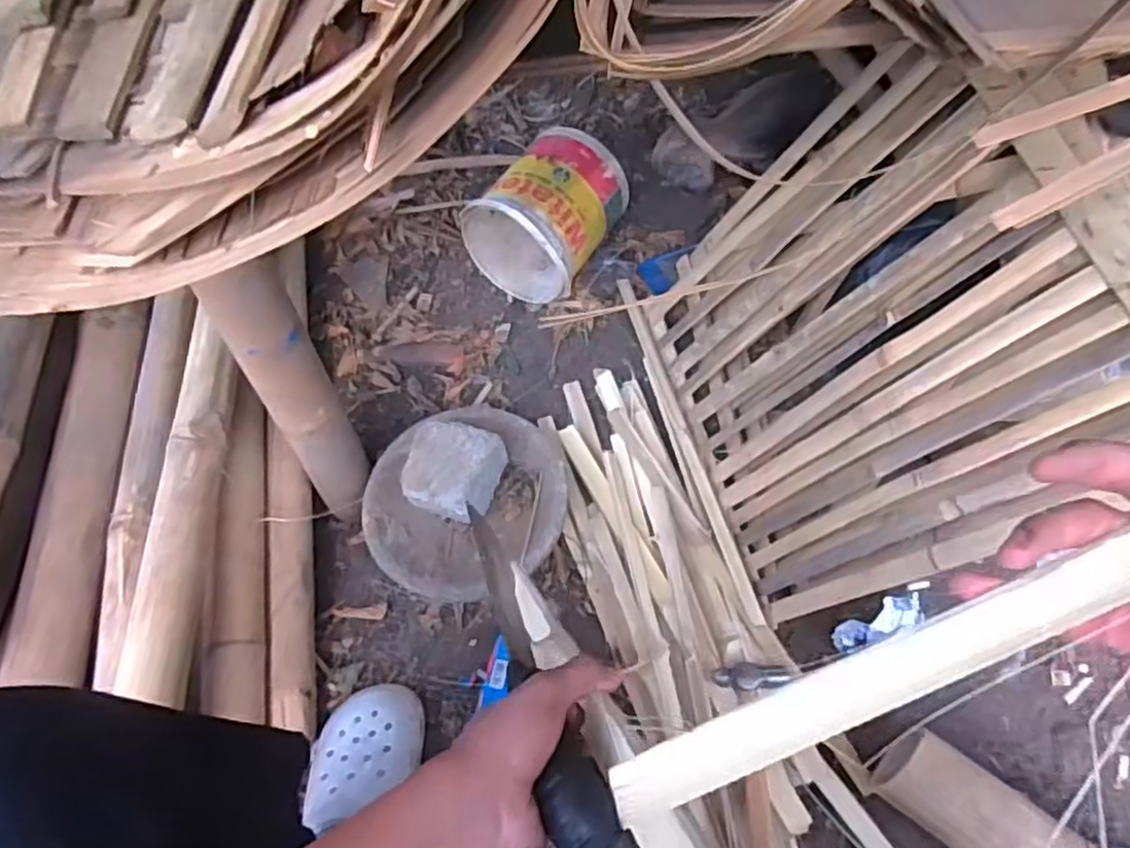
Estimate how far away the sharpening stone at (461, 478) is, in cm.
88.6
